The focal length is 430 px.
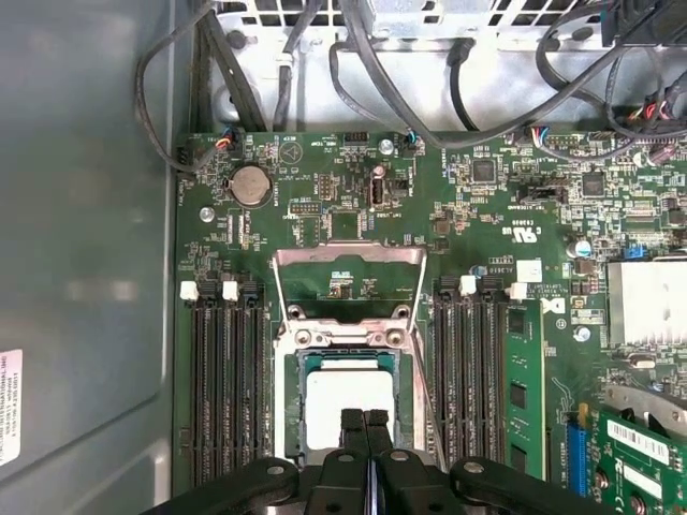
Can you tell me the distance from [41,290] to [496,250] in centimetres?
19.7

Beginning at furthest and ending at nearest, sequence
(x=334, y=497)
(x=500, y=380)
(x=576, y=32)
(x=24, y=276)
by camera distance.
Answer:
1. (x=576, y=32)
2. (x=500, y=380)
3. (x=24, y=276)
4. (x=334, y=497)

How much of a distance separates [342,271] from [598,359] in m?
0.14

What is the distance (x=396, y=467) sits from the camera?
0.355 feet

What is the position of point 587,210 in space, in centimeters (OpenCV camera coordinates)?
(13.1, -2.7, 22.4)

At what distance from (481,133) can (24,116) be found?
0.19 m

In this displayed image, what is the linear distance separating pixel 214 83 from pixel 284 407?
0.18 metres

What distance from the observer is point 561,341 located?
219 mm

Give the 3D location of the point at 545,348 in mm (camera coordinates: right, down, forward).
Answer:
(106, 44, 219)

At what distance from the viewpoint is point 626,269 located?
21.3cm

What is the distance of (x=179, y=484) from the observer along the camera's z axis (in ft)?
0.70

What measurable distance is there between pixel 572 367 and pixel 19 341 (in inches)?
9.25

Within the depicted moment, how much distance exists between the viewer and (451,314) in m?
0.22

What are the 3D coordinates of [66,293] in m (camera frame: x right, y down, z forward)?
(-0.090, 0.010, 0.139)

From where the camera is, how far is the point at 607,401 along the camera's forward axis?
19.5 centimetres

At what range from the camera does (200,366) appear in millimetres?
215

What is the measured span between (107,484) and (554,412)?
208mm

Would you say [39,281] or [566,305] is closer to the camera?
[39,281]

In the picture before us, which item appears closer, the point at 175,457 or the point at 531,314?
the point at 531,314

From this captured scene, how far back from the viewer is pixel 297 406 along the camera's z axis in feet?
0.71

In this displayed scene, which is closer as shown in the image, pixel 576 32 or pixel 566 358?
pixel 566 358

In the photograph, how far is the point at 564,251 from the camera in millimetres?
222

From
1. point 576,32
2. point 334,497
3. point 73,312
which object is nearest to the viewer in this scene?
point 334,497
